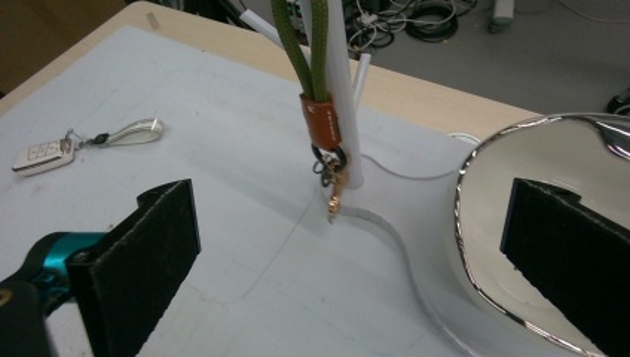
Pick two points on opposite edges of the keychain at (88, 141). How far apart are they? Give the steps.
Real span ≈ 18.0 cm
Endpoints: (14, 163), (161, 121)
Apparent span = √((161 − 14)² + (163 − 121)²) = 153 px
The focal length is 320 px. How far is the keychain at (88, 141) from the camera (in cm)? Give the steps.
Distance from the camera = focal length × real span / apparent span = 320 × 18.0 / 153 = 37.6 cm
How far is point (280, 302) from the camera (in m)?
0.256
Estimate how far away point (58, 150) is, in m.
0.371
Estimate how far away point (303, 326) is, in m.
0.244
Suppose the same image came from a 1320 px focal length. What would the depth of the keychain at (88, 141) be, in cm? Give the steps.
Distance from the camera = focal length × real span / apparent span = 1320 × 18.0 / 153 = 155.3 cm
